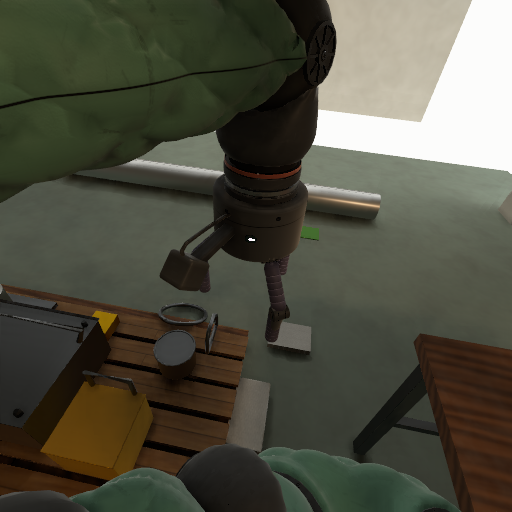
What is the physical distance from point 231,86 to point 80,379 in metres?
1.583

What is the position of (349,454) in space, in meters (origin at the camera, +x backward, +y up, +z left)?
(-1.392, -0.942, -0.444)

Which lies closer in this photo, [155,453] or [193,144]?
[155,453]

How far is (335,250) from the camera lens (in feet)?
8.408

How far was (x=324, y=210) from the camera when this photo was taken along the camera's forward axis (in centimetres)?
292.6

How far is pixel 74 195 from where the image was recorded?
2.917 m

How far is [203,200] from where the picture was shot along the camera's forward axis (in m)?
3.027

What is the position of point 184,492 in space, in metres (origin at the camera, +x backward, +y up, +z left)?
(-0.234, -0.189, 0.057)

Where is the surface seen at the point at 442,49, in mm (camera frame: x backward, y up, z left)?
(-5140, 3619, -3268)

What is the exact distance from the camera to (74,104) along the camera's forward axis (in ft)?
0.301

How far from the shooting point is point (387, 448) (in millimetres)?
1423

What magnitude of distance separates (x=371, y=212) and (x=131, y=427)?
2578 millimetres

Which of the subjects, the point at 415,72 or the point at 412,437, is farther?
the point at 415,72

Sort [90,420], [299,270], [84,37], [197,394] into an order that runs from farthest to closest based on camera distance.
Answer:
[299,270], [197,394], [90,420], [84,37]

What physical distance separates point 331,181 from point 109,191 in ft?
8.228

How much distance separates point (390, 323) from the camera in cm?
200.1

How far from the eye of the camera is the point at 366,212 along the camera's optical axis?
284.4 cm

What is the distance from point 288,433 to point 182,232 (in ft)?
5.824

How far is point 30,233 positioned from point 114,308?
1.275m

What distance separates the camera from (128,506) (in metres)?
0.193

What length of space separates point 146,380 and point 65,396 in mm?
341

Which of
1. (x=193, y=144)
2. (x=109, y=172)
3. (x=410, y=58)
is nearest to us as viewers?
(x=109, y=172)

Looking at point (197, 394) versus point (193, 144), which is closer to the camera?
point (197, 394)
